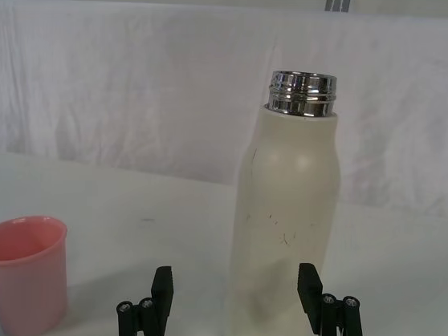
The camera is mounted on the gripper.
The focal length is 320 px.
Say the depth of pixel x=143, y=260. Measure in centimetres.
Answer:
36.9 cm.
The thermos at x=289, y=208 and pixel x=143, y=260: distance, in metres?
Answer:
0.235 m.
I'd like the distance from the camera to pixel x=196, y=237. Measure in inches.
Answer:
16.5 in.
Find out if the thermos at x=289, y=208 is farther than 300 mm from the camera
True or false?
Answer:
False.
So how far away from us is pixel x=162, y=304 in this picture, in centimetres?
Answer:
15.0 cm.
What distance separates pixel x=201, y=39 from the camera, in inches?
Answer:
22.7 in.
